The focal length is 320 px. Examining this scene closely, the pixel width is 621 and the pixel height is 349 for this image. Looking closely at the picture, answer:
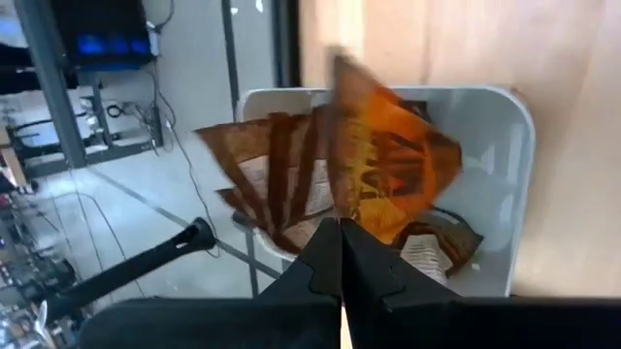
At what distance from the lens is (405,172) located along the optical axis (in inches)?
5.28

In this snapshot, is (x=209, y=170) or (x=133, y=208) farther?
(x=133, y=208)

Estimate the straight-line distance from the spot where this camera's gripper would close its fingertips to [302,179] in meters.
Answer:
0.081

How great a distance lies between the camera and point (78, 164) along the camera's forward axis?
2072mm

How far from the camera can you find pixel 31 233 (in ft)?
14.999

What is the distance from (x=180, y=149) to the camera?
216.8 centimetres

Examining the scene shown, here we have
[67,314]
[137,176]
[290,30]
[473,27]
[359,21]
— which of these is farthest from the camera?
[137,176]

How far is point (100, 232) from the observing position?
4.047 m

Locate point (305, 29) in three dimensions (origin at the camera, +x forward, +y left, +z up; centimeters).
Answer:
(27.7, 0.7, 13.1)

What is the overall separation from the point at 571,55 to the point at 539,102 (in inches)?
1.10

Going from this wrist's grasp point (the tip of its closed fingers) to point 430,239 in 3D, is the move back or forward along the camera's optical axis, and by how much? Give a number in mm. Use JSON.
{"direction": "forward", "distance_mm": 91}

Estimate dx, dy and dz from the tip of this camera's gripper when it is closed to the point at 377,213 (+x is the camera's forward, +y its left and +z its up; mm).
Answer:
(24, -17, 4)

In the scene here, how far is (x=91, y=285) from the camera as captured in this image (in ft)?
5.758

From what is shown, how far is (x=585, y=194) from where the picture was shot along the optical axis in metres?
0.189

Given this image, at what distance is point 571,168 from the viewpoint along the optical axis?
190 millimetres

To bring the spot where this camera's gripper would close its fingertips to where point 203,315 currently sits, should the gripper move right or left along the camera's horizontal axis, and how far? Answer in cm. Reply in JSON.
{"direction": "left", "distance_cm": 2.2}

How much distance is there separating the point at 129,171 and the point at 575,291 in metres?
3.228

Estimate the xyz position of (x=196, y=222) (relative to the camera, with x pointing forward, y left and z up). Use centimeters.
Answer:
(228.4, 84.9, -32.5)

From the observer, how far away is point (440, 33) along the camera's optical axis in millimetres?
212

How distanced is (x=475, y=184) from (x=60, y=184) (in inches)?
227.11

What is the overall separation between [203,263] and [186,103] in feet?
4.159

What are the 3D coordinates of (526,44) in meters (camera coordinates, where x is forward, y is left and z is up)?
(0.185, -0.127, 0.080)

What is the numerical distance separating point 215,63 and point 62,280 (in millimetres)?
5231

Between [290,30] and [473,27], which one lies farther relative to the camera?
[290,30]

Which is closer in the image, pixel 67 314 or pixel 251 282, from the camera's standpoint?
pixel 67 314

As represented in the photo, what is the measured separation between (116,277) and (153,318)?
2.225 meters

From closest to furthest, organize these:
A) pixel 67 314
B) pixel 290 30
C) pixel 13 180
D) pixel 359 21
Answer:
1. pixel 359 21
2. pixel 290 30
3. pixel 67 314
4. pixel 13 180
